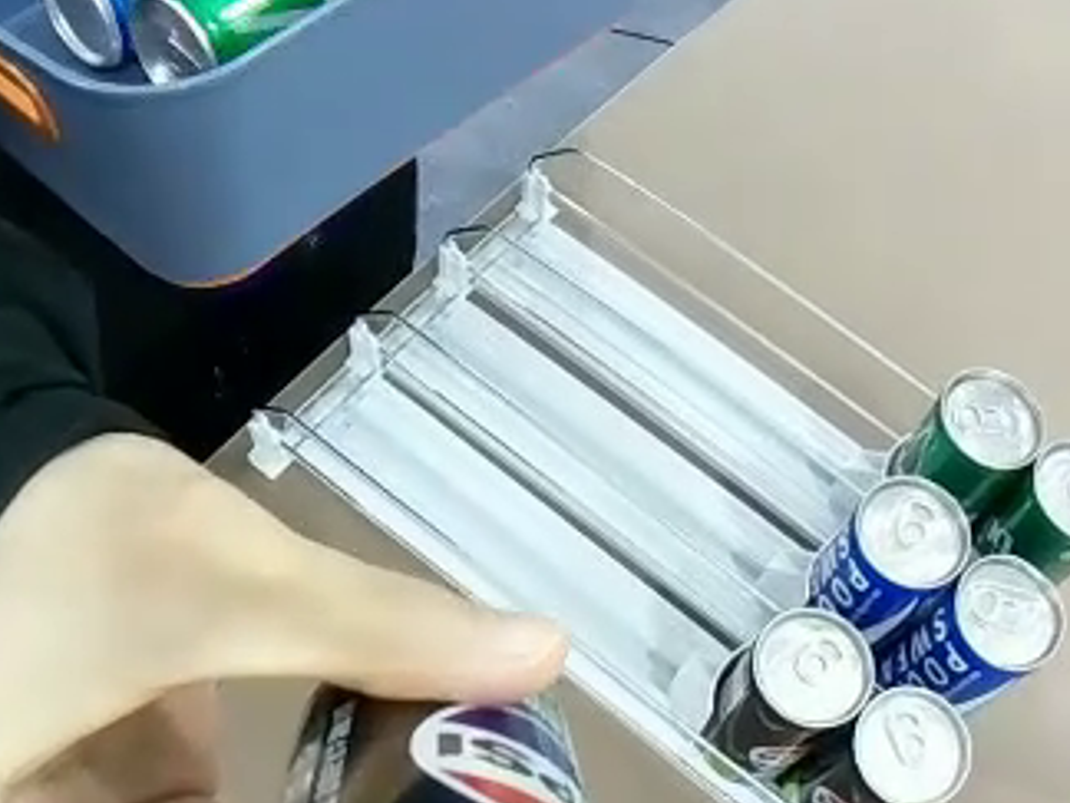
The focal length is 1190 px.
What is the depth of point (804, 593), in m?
0.59
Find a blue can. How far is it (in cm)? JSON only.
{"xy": [903, 550], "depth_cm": 47.4}
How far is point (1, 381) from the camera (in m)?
0.25
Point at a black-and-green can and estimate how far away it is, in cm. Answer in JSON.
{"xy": [975, 444], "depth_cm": 49.4}
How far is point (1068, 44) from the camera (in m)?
0.79
